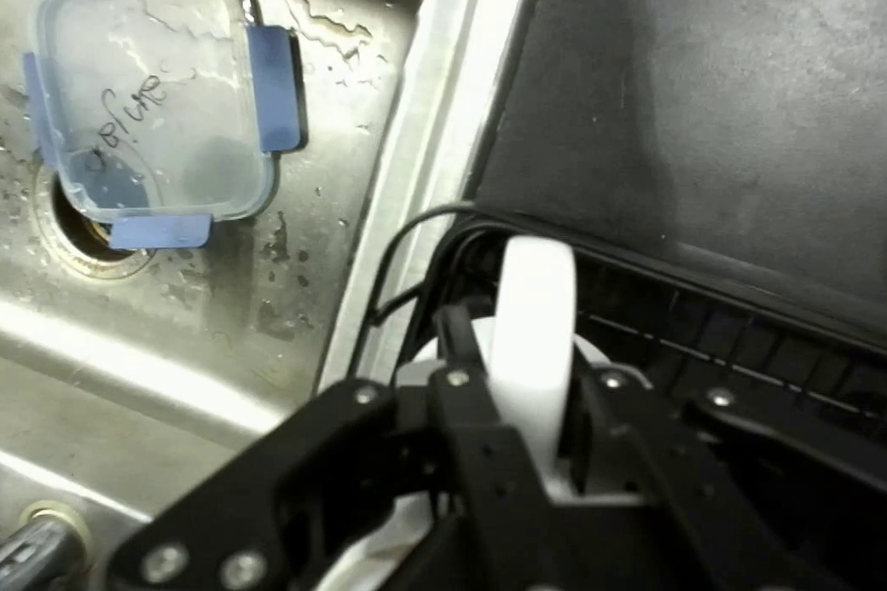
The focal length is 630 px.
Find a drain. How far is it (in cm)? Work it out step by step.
Position in the image: (74, 235)
Edges: (35, 198), (129, 275)
Apparent size = √((129 − 35)² + (275 − 198)²) = 122 px
Physical size ≈ 9.7 cm
Depth = focal length × physical size / apparent size = 630 × 9.7 / 122 = 50.1 cm
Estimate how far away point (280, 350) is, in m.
0.490
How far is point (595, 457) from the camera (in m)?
0.119
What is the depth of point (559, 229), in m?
0.260
